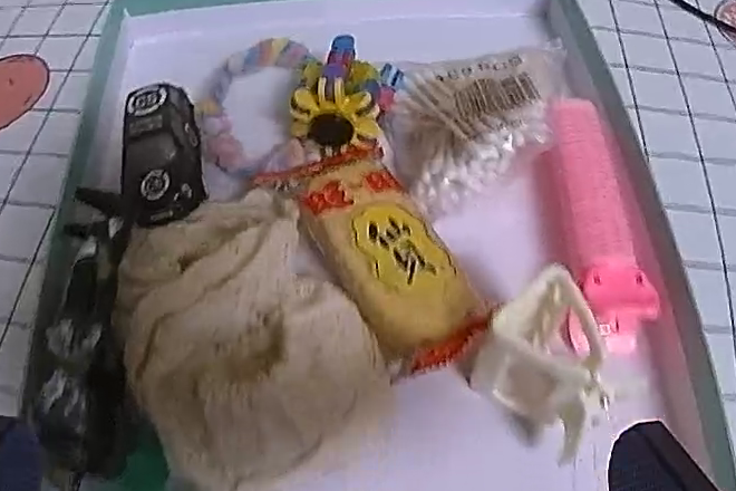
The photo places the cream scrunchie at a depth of 0.21 m.
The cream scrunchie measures 0.08 m across.
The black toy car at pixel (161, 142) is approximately 0.03 m in width.
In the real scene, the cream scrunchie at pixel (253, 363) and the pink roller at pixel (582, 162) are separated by 0.15 m, point to point.
